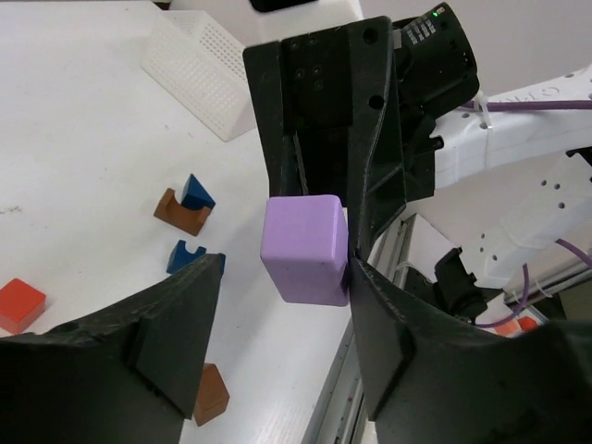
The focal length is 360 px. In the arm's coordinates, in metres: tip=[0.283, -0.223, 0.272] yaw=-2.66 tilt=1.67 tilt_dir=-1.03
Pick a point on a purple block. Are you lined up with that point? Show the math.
Purple block: at (305, 249)
Where the gripper would land if lowered vertically: (281, 265)
Offset right in the image ≈ 0.001 m
Offset up in the image ≈ -0.004 m
Image right, in the arm's axes = (cos(yaw), sin(yaw)) = (cos(-2.66), sin(-2.66)) = (-0.886, -0.463)
Image up, in the arm's axes = (-sin(yaw), cos(yaw)) = (0.463, -0.886)
Move = offset right × image right + offset up × image up = 0.001 × (-0.886, -0.463) + (-0.004) × (0.463, -0.886) = (-0.003, 0.003) m
Goal = tip + move = (0.283, -0.223) + (-0.003, 0.003) = (0.280, -0.220) m
Distance to move = √((-0.003)² + 0.003²) = 0.004 m
Lined up (within 0.02 m)? 0.004 < 0.02, so yes
